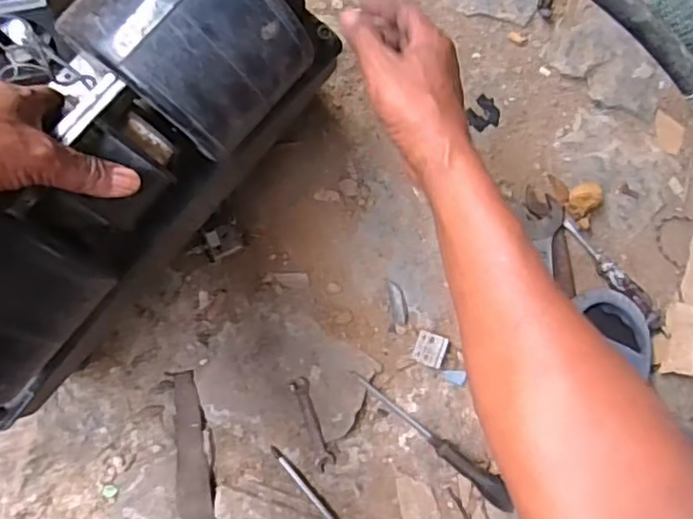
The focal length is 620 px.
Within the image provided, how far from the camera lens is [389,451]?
69.2 centimetres

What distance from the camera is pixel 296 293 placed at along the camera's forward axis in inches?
26.96

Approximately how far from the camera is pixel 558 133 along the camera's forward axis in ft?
2.279

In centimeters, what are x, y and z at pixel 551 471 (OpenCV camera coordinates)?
(10.4, 10.7, 30.7)

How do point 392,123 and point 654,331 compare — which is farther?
point 654,331

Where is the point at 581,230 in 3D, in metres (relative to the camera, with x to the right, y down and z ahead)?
(0.276, -0.034, 0.697)

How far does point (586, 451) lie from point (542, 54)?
20.46 inches

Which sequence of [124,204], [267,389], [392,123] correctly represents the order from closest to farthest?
[392,123] < [124,204] < [267,389]

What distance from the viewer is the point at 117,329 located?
67.5cm

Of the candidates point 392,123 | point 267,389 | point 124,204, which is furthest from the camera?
point 267,389

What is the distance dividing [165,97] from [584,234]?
0.503 meters

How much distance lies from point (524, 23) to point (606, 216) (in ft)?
0.802

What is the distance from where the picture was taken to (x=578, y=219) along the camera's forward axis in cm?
67.1

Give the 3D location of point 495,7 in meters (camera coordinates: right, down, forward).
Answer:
(0.171, -0.289, 0.678)

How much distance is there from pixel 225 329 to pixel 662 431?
1.546ft

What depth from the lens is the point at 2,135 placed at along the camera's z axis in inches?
13.48

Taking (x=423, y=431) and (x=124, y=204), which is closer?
(x=124, y=204)

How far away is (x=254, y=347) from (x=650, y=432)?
17.49 inches

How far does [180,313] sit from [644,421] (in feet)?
1.626

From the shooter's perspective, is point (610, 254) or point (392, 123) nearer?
point (392, 123)

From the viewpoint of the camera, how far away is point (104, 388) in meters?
0.676

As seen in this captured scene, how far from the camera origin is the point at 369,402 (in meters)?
0.688

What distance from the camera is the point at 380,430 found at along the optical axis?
0.691 metres
